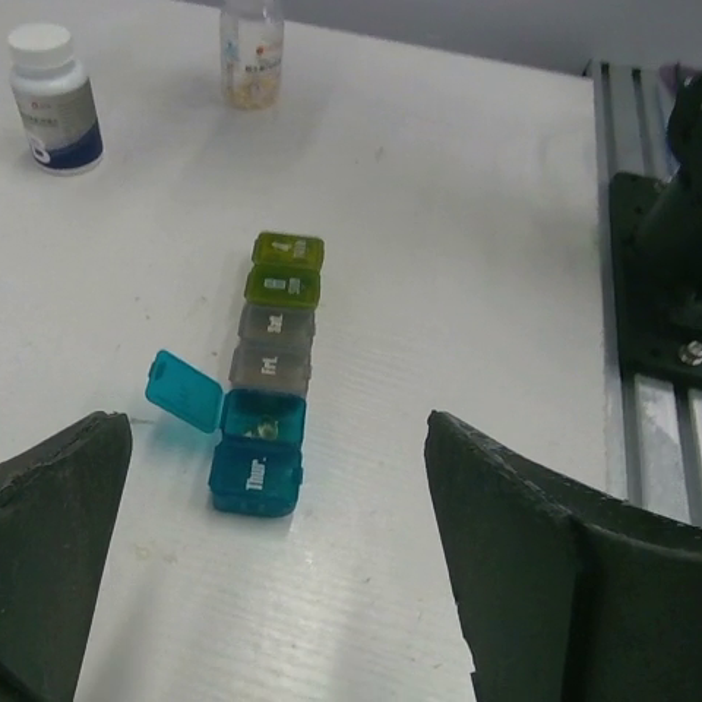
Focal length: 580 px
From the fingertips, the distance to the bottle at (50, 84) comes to 13 inches.
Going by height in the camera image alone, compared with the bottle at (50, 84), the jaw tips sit lower.
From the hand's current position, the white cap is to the left.
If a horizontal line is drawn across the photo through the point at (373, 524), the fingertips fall above it.
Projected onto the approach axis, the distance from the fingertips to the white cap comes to 11 inches.
